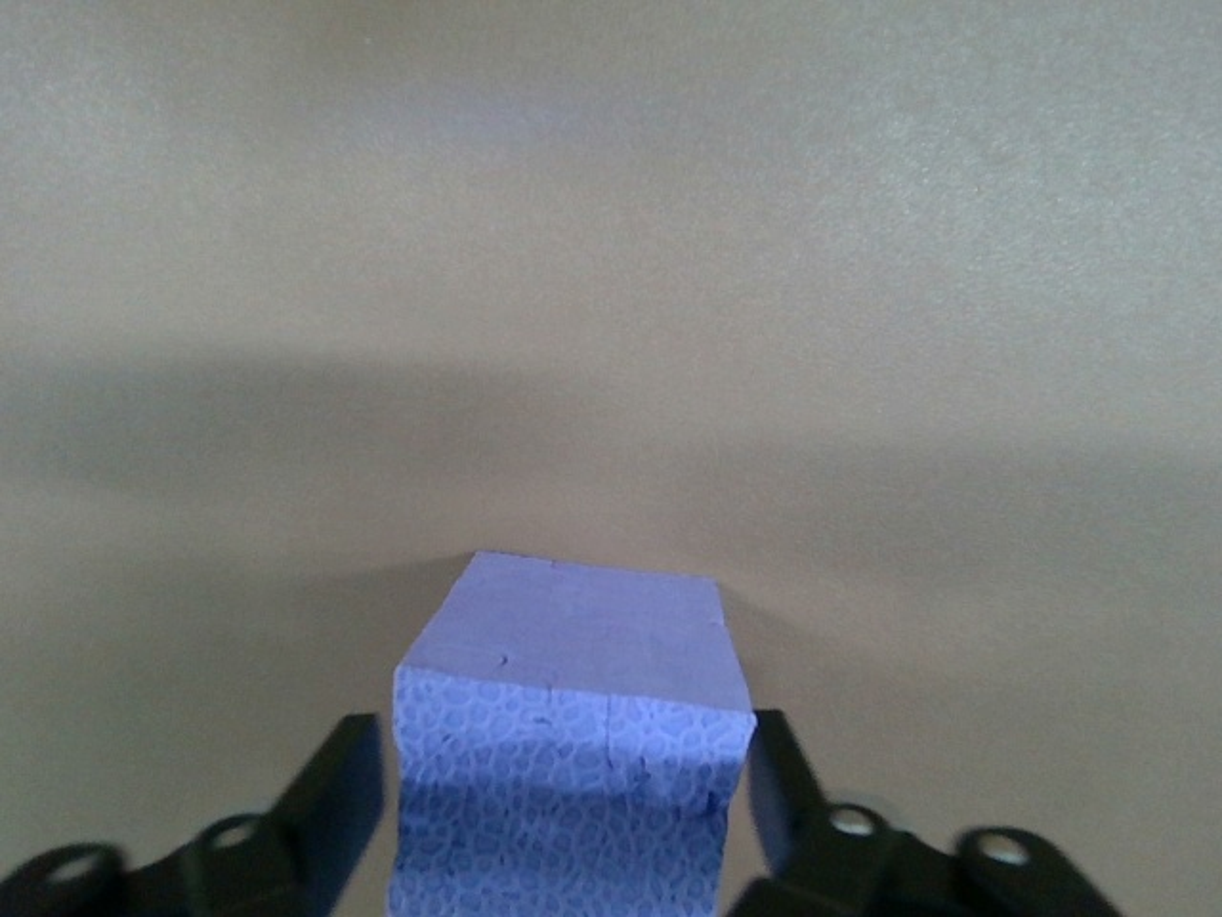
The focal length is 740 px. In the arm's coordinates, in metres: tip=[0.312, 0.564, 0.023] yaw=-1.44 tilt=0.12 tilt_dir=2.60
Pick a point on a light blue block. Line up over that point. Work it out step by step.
Light blue block: pixel (575, 721)
Going straight down, the gripper lands at: (567, 730)
Gap right in the image ≈ 0.007 m
Gap up in the image ≈ 0.022 m
Image right, in the arm's axes = (cos(yaw), sin(yaw)) = (cos(-1.44), sin(-1.44)) = (0.130, -0.991)
Image up, in the arm's axes = (-sin(yaw), cos(yaw)) = (0.991, 0.130)
Move = gap right × image right + gap up × image up = 0.007 × (0.130, -0.991) + 0.022 × (0.991, 0.130) = (0.023, -0.004) m
Goal = tip + move = (0.312, 0.564) + (0.023, -0.004) = (0.335, 0.560) m
Length of the move = √(0.023² + (-0.004)²) = 0.023 m
Already lined up (within 0.02 m)? 0.023 ≥ 0.02, so no
